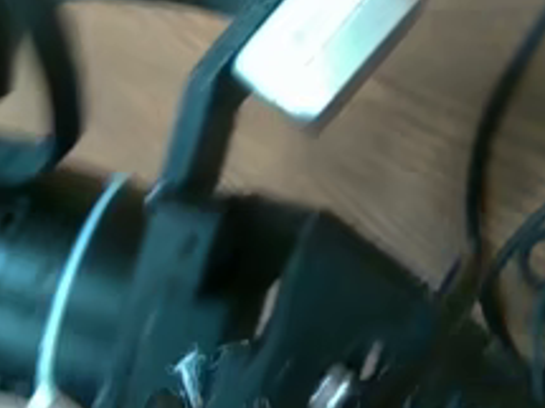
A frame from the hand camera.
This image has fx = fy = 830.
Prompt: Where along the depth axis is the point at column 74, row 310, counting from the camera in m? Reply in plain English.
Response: I'd say 0.181 m.

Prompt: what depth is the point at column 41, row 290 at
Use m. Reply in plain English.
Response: The point at column 41, row 290 sits about 0.182 m away.

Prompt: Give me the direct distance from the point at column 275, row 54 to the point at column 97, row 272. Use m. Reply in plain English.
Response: I'd say 0.062 m.

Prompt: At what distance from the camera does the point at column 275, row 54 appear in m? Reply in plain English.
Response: It's roughly 0.183 m from the lens.

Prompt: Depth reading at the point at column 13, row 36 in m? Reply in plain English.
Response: 0.187 m or so.

